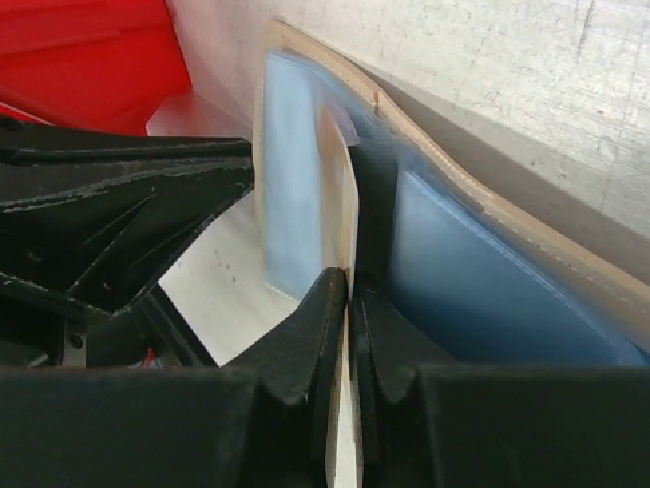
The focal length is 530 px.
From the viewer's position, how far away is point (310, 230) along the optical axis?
6.80 inches

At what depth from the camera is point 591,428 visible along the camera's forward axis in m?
0.031

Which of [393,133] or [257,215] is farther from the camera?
[257,215]

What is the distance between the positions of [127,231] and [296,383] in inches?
5.44

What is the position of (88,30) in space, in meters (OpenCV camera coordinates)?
(-0.088, -0.080, 0.198)

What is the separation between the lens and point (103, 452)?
32 millimetres

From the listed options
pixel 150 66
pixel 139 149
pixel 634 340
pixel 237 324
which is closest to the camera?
pixel 634 340

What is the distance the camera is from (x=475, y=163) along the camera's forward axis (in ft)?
0.367

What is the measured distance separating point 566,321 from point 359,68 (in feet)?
0.263

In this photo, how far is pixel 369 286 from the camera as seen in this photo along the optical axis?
126 mm

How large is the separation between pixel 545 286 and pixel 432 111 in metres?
0.048

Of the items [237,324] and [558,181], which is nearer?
[558,181]

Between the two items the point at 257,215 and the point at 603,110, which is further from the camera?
the point at 257,215

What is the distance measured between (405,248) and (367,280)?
15 mm

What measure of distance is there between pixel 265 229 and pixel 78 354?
0.081 meters

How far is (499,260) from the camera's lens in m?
0.100

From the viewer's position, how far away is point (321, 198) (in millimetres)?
156

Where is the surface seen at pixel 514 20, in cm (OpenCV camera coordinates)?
(3.5, -4.1, 9.2)

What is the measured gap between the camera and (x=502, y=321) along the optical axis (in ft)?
0.343

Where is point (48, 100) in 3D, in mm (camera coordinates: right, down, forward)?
(-101, -53, 196)

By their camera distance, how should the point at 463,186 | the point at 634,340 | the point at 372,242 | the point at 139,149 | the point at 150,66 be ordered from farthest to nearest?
the point at 150,66 > the point at 139,149 > the point at 372,242 > the point at 463,186 > the point at 634,340

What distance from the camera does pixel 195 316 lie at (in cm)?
38.1

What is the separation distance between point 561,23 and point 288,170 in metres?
0.101
